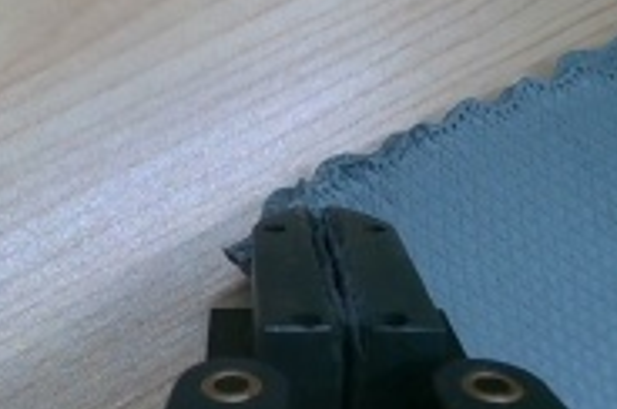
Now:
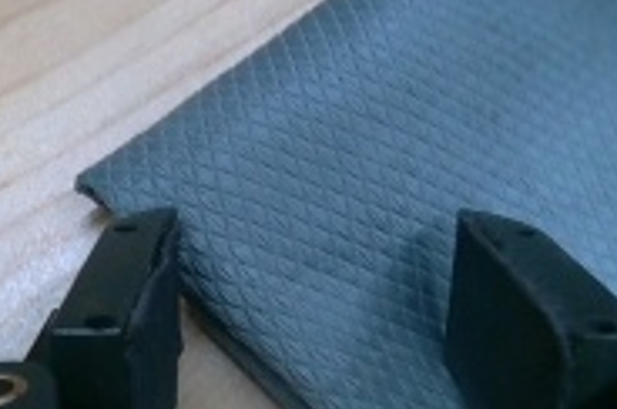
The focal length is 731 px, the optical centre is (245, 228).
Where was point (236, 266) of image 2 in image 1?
moved
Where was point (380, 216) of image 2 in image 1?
moved
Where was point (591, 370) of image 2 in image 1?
on the gripper
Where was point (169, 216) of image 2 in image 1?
on the gripper
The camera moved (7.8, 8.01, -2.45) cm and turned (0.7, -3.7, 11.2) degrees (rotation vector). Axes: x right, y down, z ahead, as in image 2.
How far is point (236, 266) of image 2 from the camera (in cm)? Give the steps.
In image 1: it moved, so can't triangulate
Depth ≈ 9.3 cm
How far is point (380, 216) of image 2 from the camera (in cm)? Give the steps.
In image 1: it moved, so can't triangulate
Depth ≈ 9.7 cm
